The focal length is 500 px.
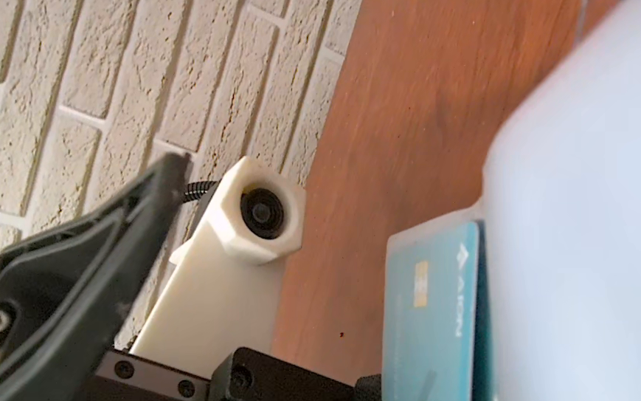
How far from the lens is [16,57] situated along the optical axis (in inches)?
20.48

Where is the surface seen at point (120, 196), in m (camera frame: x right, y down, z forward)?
(-0.036, 0.000, 0.095)

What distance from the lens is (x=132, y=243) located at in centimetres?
8.2

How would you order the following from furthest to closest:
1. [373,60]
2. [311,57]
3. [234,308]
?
[311,57]
[373,60]
[234,308]

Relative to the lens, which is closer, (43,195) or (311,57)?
(43,195)

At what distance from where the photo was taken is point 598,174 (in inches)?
2.63

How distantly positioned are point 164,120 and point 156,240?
0.496 m

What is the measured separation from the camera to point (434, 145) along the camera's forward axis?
0.785 feet

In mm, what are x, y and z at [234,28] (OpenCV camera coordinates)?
(-87, -165, 571)

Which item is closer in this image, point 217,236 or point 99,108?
point 217,236

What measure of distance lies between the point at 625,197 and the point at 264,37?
1.802 feet

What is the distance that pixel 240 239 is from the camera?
0.618ft

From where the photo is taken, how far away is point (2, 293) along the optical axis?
0.116 m

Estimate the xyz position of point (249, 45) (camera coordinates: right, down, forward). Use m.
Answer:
(-0.073, -0.151, 0.574)

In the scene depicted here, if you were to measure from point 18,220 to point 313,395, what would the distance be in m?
0.463

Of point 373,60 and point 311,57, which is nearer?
point 373,60

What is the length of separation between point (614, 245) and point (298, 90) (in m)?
0.543

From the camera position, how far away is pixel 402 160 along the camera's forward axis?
0.273 meters

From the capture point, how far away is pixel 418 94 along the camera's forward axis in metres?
0.281

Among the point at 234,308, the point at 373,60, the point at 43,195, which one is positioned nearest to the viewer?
the point at 234,308

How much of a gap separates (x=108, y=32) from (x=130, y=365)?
461 mm

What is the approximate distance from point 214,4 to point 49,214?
261 millimetres

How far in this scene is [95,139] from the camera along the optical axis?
0.538 metres
